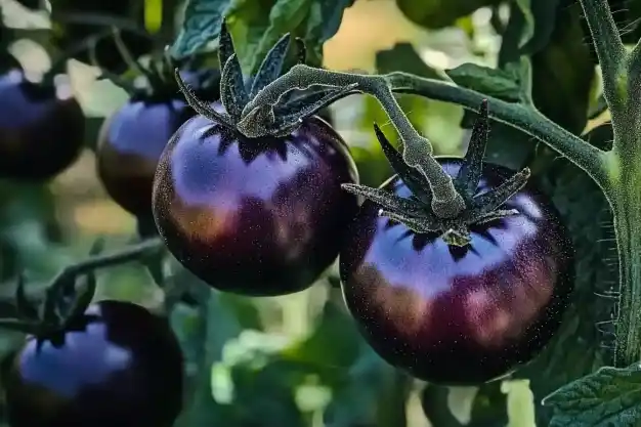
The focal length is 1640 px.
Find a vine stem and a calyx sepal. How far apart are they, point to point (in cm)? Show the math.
Vine stem: pixel (509, 119), depth ≈ 37.9 cm
Calyx sepal: pixel (463, 184), depth ≈ 35.4 cm
Offset across the image ≈ 2.0 cm
Depth offset = 37.9 − 35.4 = 2.5 cm
Distance = √(offset across the image² + depth offset²) = √(2.0² + 2.5²) = 3.2 cm
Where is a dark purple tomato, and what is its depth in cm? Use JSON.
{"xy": [459, 287], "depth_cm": 34.3}
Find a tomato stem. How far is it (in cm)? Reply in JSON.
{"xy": [395, 114], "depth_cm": 35.4}
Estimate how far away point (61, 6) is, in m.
0.537
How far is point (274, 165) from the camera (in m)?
0.366
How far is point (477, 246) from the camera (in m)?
0.345
